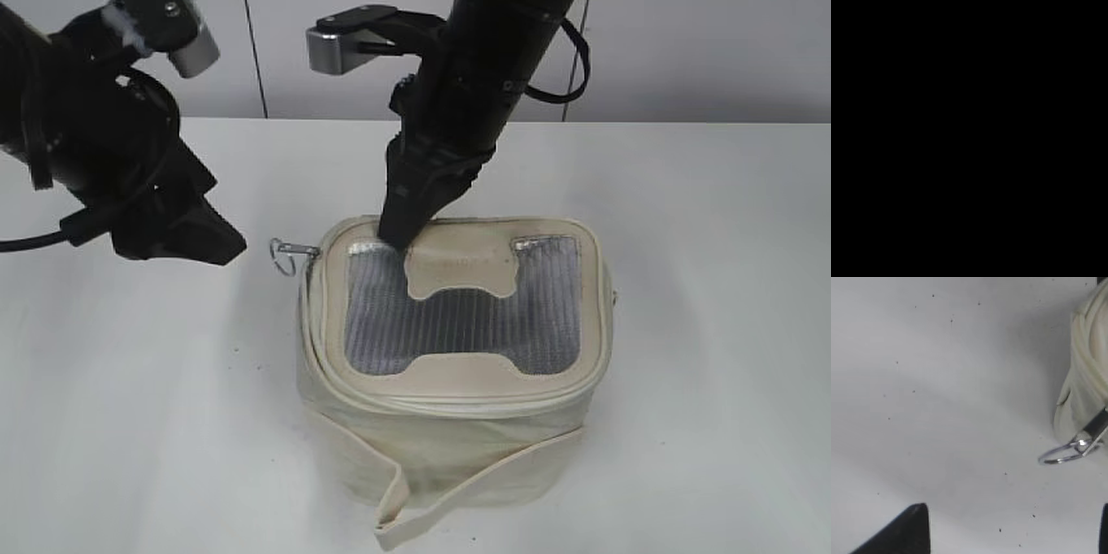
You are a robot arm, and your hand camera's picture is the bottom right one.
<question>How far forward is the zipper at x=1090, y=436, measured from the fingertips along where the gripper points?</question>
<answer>3.7 centimetres</answer>
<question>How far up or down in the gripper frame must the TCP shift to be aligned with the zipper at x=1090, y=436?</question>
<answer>up 2.1 centimetres</answer>
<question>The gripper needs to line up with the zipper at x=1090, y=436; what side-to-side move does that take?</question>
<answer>right 3.3 centimetres</answer>
